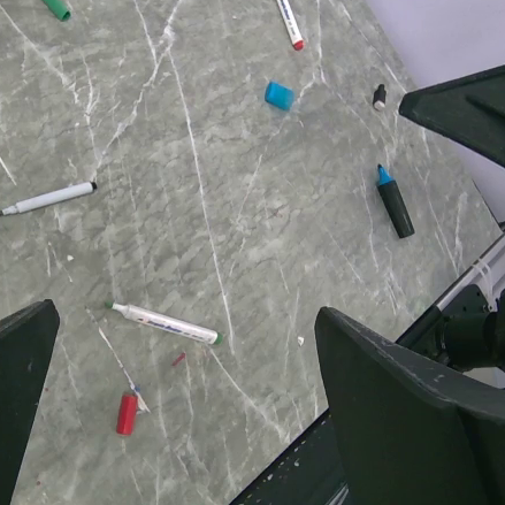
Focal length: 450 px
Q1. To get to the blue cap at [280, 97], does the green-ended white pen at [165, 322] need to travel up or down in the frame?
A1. up

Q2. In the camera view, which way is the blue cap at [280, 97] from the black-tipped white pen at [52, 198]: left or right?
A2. right

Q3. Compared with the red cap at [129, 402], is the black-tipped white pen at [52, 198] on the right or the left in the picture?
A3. left

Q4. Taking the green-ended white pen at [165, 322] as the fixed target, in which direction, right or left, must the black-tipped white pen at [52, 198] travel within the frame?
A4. right

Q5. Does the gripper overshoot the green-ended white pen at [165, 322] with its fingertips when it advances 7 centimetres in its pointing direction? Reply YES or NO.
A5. NO

